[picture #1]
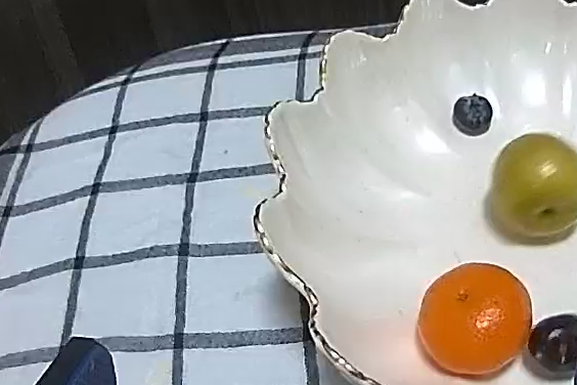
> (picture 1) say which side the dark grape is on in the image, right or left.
Right.
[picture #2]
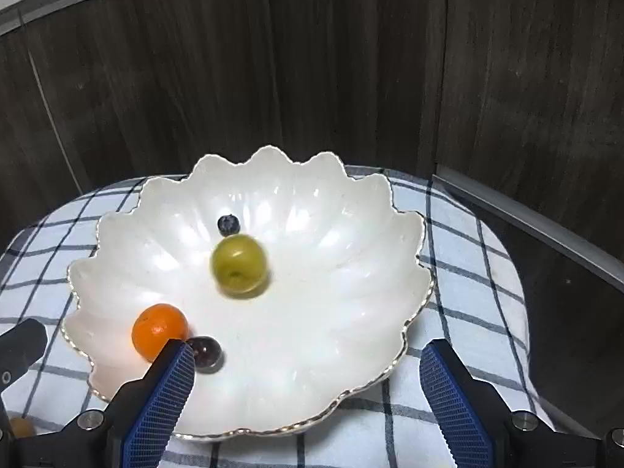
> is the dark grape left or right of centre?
Left.
